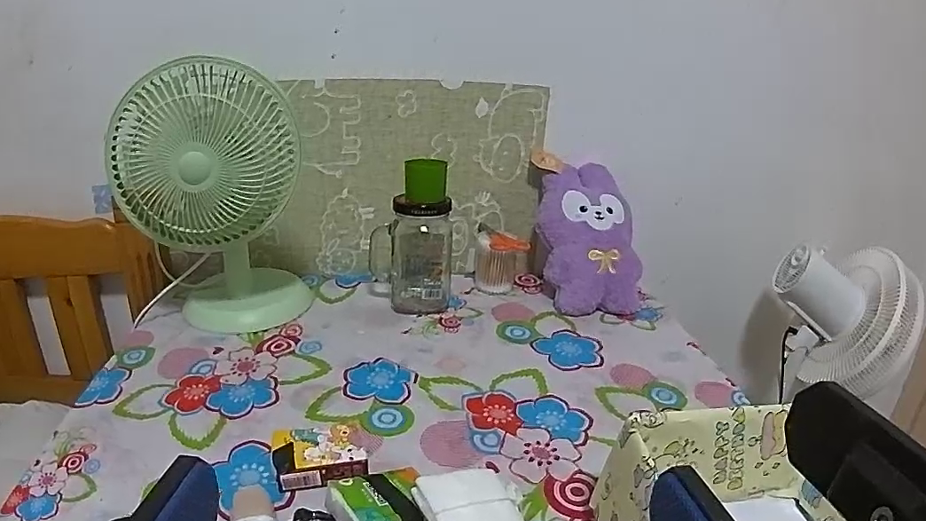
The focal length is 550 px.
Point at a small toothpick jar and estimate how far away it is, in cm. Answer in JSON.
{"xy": [498, 265], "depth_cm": 73.8}
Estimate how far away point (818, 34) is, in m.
0.686
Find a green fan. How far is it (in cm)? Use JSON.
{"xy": [214, 185], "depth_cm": 51.5}
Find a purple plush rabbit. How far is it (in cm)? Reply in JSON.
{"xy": [591, 239], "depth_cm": 68.9}
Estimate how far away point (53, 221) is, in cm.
69.5
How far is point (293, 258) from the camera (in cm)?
79.6
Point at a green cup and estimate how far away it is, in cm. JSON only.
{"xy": [426, 180], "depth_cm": 63.4}
